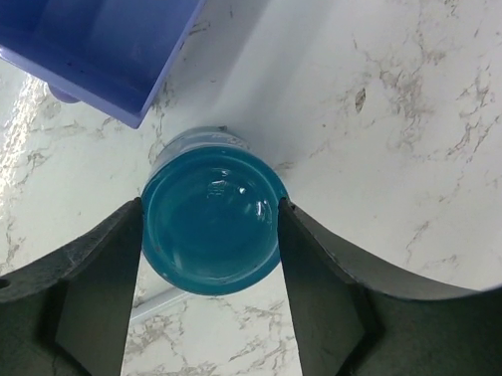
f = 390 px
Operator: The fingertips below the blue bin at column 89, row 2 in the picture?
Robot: yes
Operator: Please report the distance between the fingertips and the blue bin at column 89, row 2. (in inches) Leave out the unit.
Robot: 5.1
